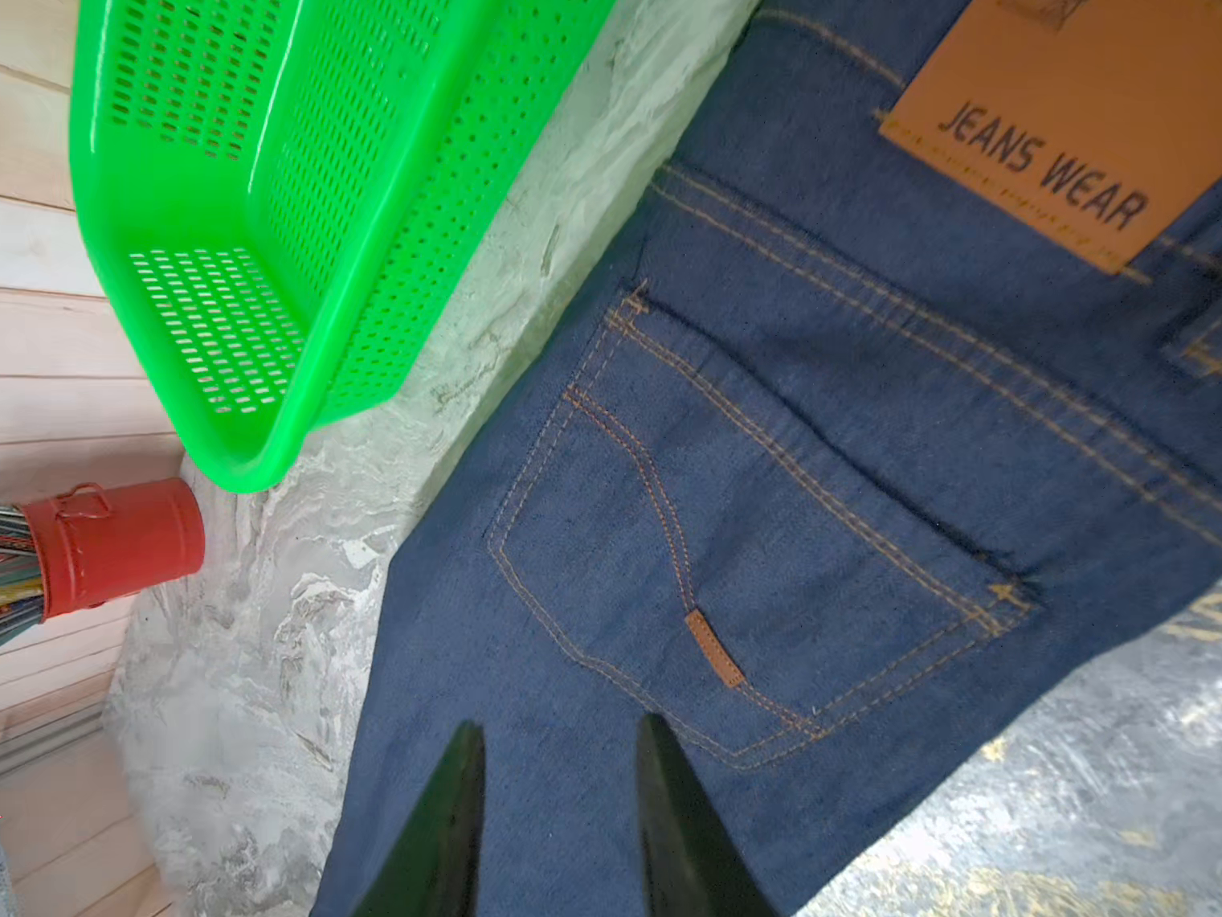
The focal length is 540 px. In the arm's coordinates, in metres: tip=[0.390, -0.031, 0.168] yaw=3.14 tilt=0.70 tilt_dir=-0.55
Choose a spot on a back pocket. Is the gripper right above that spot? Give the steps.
Back pocket: pixel (737, 553)
Going straight down, the gripper lands at: (746, 553)
Gap right in the picture ≈ -0.003 m
Gap up in the picture ≈ -0.001 m
Picture right, in the arm's axes = (cos(yaw), sin(yaw)) = (cos(3.14), sin(3.14)) = (-1.000, 0.002)
Picture up, in the arm's axes = (-sin(yaw), cos(yaw)) = (-0.002, -1.000)
Move = gap right × picture right + gap up × picture up = -0.003 × (-1.000, 0.002) + (-0.001) × (-0.002, -1.000) = (0.003, 0.001) m
Target = tip + move = (0.390, -0.031) + (0.003, 0.001) = (0.393, -0.030) m
Distance to move = √(0.003² + 0.001²) = 0.003 m
Lined up (within 0.02 m)? 0.003 < 0.02, so yes
